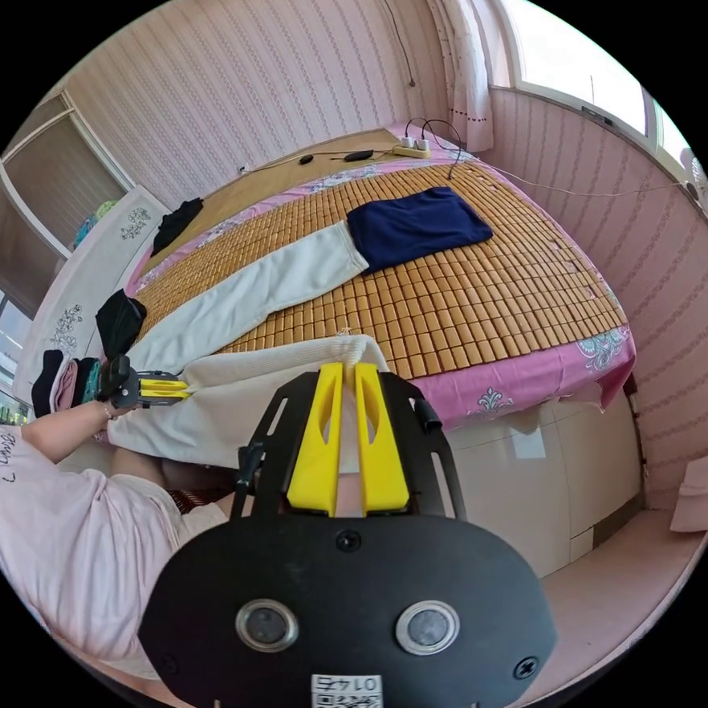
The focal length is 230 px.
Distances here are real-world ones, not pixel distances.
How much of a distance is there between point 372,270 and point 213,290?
473 mm

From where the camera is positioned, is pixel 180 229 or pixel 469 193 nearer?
pixel 469 193

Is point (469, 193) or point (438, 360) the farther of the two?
point (469, 193)

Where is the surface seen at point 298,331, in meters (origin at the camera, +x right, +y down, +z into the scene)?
(-0.109, -0.045, 0.433)

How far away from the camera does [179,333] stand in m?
0.525

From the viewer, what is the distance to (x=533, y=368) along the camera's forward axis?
29.3 centimetres

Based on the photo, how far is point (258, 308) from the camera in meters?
0.476

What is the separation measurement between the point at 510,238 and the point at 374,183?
498 millimetres

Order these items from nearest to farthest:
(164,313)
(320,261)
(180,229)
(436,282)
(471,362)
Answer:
(471,362) → (436,282) → (320,261) → (164,313) → (180,229)

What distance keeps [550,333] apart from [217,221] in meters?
1.348

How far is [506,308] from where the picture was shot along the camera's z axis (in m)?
0.342

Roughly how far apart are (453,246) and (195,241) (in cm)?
116.0

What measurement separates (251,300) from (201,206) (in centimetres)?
145.2

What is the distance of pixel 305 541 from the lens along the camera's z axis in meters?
0.041

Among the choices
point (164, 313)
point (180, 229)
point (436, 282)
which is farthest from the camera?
point (180, 229)

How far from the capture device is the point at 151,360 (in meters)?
0.515

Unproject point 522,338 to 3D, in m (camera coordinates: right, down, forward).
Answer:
(0.277, -0.028, 0.311)

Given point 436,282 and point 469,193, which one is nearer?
point 436,282

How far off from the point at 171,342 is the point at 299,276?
1.389 feet

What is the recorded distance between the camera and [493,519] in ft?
1.783

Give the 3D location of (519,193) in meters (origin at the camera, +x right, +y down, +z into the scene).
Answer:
(0.517, -0.508, 0.483)

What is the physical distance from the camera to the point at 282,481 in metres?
0.060

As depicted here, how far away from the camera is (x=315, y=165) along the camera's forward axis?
909 mm
